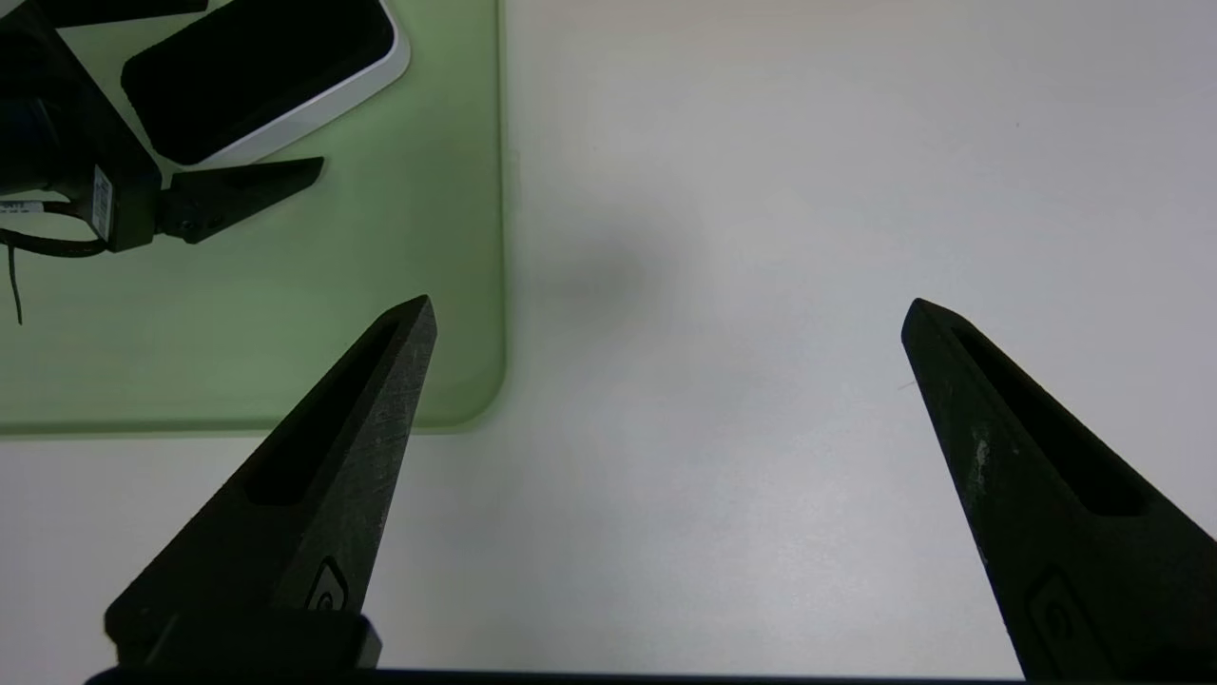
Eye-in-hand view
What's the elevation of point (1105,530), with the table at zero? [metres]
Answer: 0.234
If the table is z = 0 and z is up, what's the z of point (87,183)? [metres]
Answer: 0.093
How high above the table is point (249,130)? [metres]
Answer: 0.027
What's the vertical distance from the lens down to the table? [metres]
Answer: 0.303
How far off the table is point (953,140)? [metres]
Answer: 0.000
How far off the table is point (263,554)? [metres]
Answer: 0.238
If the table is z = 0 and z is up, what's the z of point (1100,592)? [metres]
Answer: 0.236
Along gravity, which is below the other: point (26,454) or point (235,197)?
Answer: point (26,454)
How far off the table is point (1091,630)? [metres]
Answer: 0.235
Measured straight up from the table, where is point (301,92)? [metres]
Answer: 0.029
